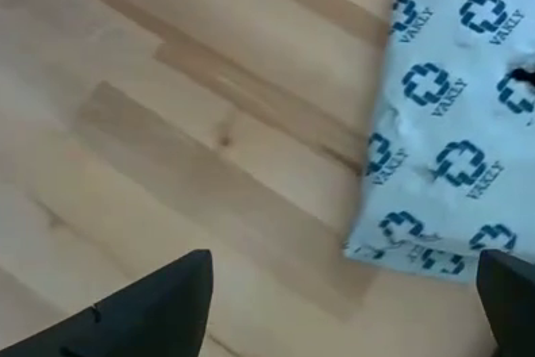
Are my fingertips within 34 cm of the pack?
Yep.

